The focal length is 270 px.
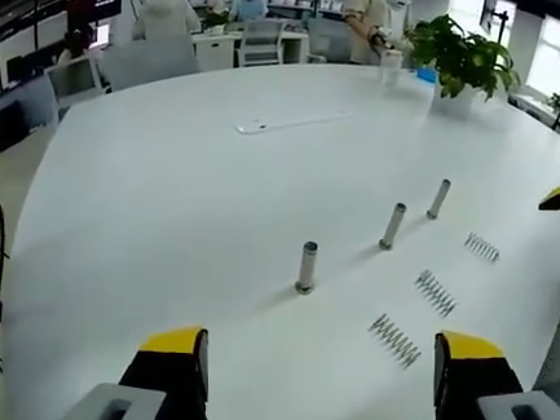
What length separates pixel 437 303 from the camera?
233mm

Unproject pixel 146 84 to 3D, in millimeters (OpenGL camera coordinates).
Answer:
(-507, 448, -846)

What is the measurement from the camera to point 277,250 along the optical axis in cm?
28.9

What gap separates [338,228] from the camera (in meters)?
0.318

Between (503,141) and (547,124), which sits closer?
(503,141)

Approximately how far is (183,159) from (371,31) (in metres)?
1.484

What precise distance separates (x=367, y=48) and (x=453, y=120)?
3.471 ft

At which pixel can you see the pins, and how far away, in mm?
[305, 269], 227 mm

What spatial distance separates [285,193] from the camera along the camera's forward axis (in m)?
0.367

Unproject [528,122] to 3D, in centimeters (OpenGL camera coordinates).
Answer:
(134.9, 50.8, -98.9)

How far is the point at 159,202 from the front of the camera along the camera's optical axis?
345 mm

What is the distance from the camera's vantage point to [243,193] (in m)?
0.363

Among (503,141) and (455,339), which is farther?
(503,141)

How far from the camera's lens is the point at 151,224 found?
1.026ft

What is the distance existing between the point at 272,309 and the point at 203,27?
13.890 feet

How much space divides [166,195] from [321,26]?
260.2 cm

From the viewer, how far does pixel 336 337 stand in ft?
0.696

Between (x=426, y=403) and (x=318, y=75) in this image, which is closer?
(x=426, y=403)
